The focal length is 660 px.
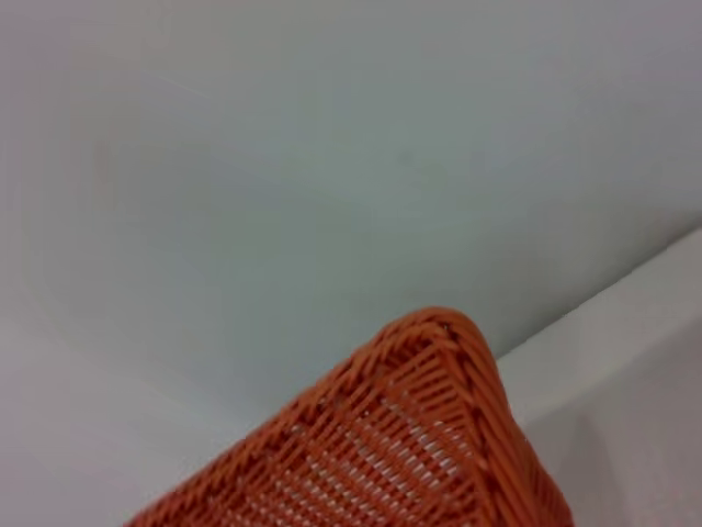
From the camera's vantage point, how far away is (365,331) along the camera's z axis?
0.462m
